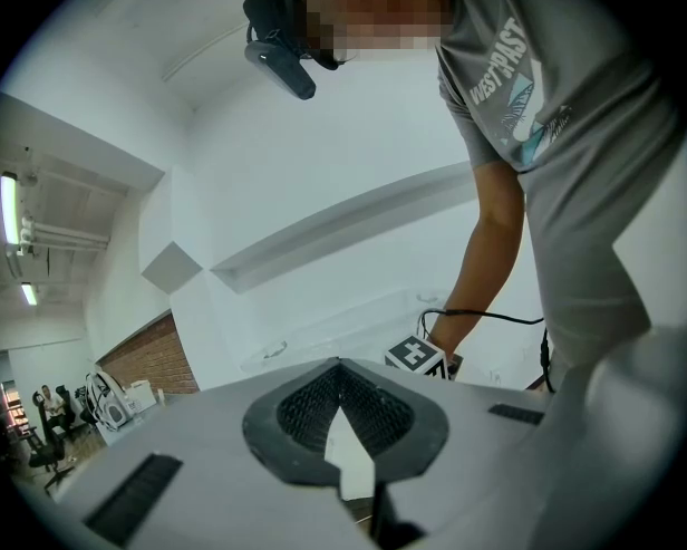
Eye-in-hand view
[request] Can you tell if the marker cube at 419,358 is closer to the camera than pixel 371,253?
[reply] yes
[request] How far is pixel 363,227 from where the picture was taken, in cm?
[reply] 78.4 cm from the camera.
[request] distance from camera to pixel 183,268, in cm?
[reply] Around 69.0 cm.
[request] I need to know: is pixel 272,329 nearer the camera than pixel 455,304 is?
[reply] no
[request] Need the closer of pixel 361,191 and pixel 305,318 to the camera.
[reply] Pretty sure it's pixel 361,191.
